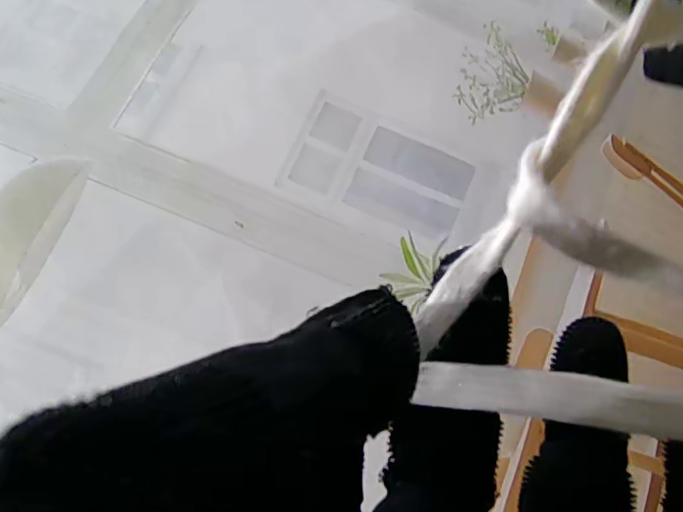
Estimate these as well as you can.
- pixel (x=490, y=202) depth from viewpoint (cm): 42.4
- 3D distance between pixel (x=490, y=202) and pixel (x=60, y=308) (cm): 34.1
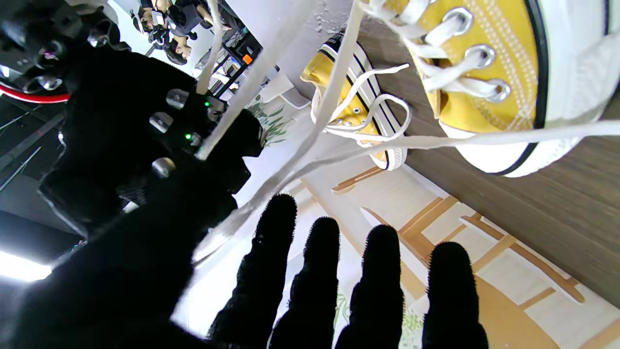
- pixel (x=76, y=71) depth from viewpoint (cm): 13.4
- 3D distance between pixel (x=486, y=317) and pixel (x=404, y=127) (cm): 23.7
